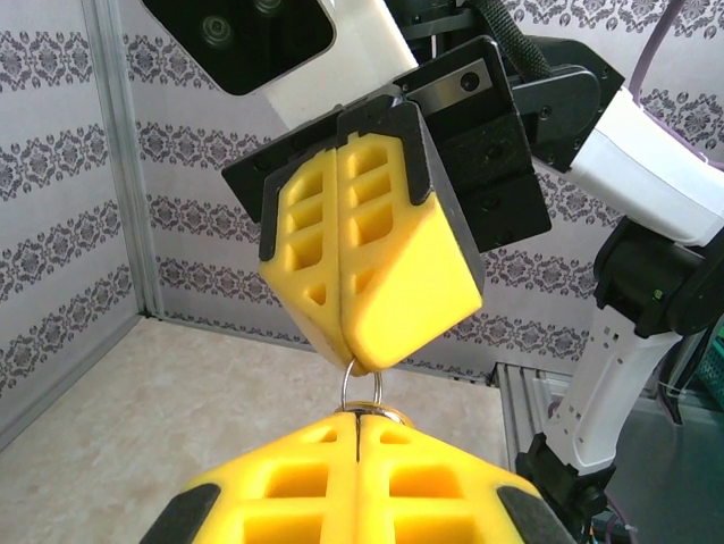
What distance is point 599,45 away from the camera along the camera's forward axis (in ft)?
1.960

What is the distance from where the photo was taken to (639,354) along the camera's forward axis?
0.415m

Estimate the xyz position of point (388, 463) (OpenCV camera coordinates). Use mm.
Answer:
(4, 31, 71)

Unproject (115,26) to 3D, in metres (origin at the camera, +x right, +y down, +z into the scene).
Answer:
(-0.392, -0.389, 0.697)

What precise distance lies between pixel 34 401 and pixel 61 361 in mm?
79

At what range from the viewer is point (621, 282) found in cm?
40.6

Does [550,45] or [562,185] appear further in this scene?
[562,185]

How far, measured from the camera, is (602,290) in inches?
16.80

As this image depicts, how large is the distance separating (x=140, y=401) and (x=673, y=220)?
2.408 feet

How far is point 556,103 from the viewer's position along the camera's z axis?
224 millimetres

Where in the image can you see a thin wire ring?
[362,392]

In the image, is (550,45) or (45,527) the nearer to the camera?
(550,45)

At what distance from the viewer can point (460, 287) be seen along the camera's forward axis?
0.364 feet

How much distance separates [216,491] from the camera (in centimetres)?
6.3

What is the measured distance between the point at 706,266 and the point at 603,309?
0.323 ft

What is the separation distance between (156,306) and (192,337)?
0.158 m

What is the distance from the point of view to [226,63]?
0.134 meters

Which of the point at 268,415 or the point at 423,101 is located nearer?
the point at 423,101
